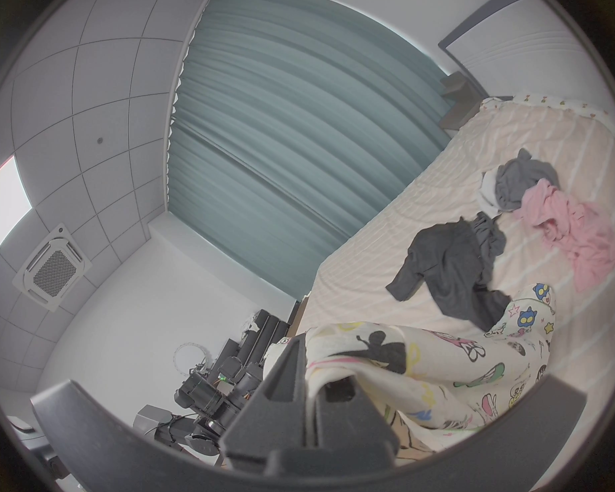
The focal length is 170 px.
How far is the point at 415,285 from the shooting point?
0.55 m

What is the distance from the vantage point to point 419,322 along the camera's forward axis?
1.511ft

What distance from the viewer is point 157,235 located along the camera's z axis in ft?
7.63

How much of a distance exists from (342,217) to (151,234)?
3188 millimetres

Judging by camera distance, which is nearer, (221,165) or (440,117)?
(440,117)

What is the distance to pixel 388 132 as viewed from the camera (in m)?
1.11

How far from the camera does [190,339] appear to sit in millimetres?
2018

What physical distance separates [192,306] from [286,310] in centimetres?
151.4

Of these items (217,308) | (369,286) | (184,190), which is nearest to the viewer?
(369,286)

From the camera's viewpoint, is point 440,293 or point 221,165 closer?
point 440,293

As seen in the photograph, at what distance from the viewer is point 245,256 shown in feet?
8.55

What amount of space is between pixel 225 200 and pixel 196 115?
41.81 inches

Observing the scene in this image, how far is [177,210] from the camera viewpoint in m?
2.46

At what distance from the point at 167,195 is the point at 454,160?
353.8cm

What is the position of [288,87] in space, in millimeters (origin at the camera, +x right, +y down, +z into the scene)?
(-148, -1282, 1082)

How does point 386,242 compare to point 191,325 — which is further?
point 191,325

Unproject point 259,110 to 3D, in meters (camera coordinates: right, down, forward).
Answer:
(-0.422, -1.200, 1.251)

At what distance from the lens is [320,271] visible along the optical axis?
1.62 metres

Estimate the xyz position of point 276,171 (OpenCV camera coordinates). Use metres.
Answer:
(-0.306, -0.728, 1.593)

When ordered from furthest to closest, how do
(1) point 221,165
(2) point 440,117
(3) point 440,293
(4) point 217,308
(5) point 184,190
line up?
1. (4) point 217,308
2. (5) point 184,190
3. (1) point 221,165
4. (2) point 440,117
5. (3) point 440,293

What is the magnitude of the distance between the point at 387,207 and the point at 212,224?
92.09 inches

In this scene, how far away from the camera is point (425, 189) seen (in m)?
0.84

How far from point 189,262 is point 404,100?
333.1 cm
